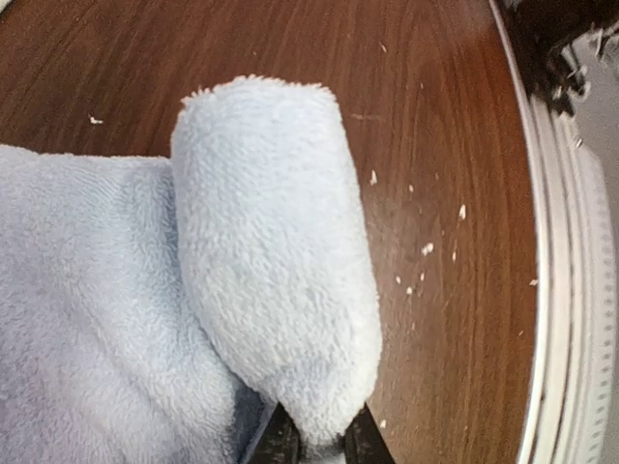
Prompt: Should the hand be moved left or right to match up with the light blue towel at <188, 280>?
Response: left

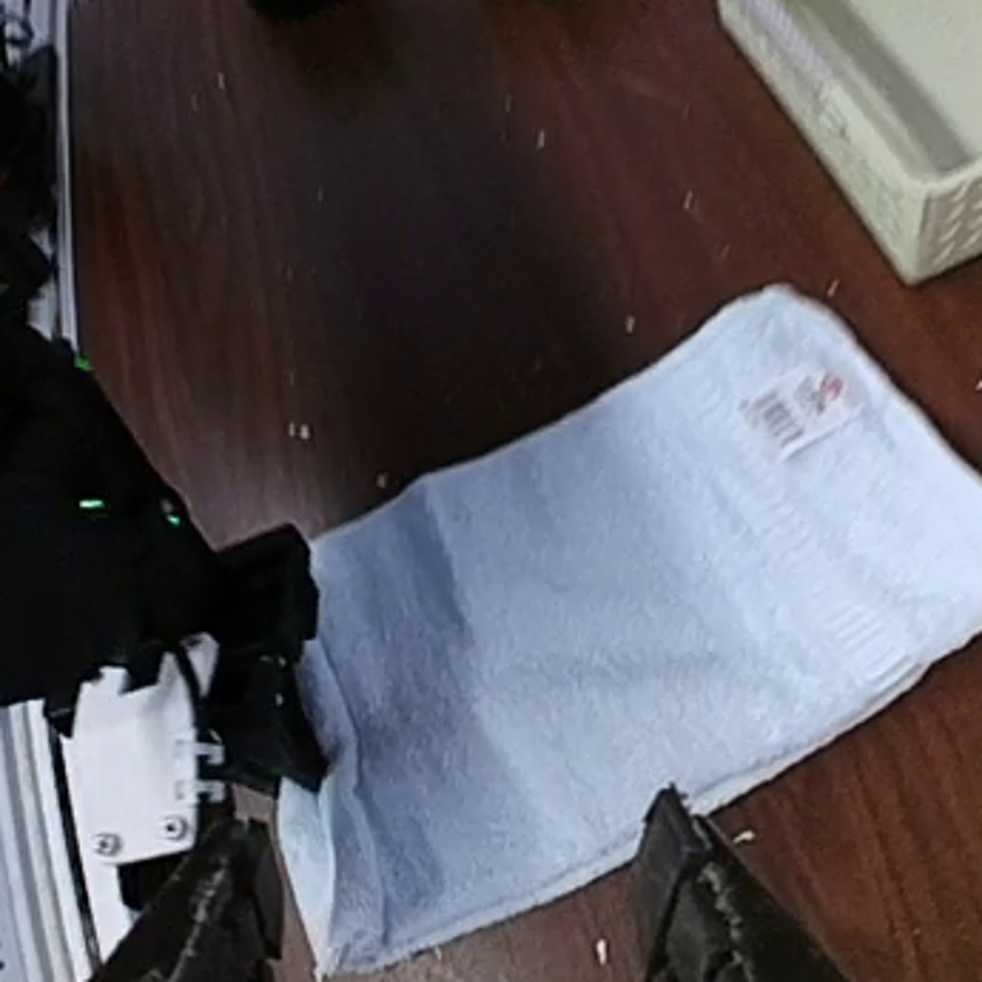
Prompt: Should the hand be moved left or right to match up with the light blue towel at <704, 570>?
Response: right

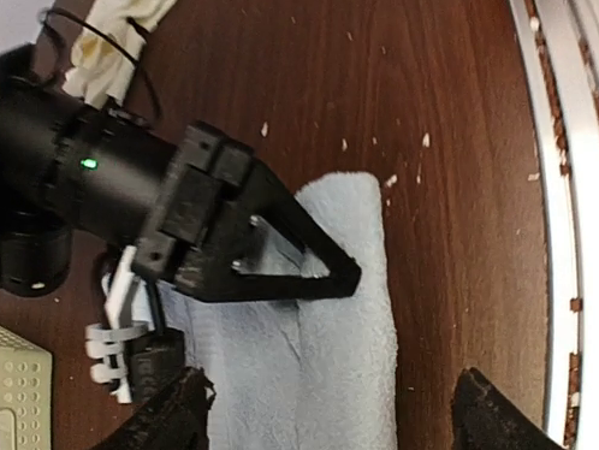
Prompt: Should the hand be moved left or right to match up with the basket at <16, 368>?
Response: left

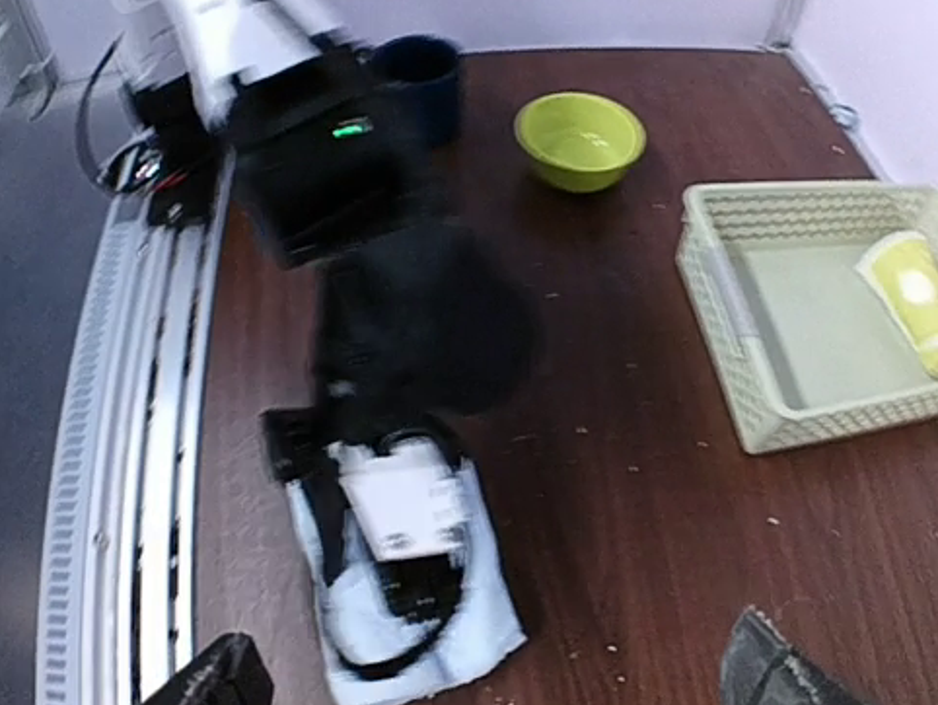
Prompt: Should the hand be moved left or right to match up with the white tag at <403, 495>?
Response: left

